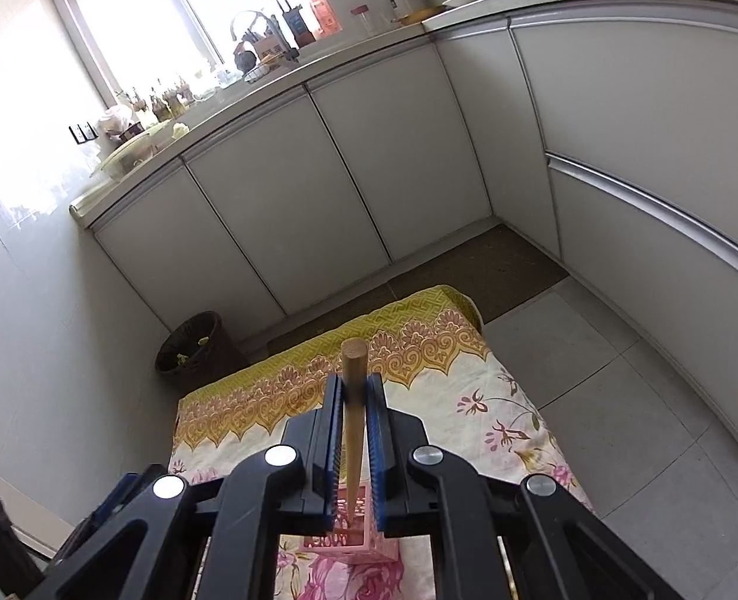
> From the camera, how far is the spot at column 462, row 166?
Roughly 108.0 centimeters.
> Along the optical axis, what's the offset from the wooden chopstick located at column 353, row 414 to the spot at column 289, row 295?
105.7 centimeters farther.
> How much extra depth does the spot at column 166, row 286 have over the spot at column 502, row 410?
Around 61.7 centimeters, I think.
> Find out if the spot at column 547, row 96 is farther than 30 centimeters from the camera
Yep
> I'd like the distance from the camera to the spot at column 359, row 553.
It's roughly 29.4 centimeters from the lens.
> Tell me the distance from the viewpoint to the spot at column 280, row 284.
I'd say 115.4 centimeters.
